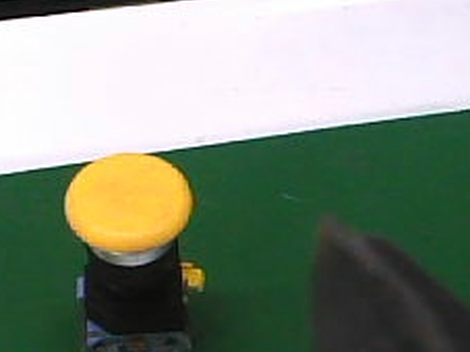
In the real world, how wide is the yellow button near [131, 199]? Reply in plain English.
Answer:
Looks like 3.8 centimeters.
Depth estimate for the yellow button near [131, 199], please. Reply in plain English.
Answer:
It's 30.1 centimeters away.
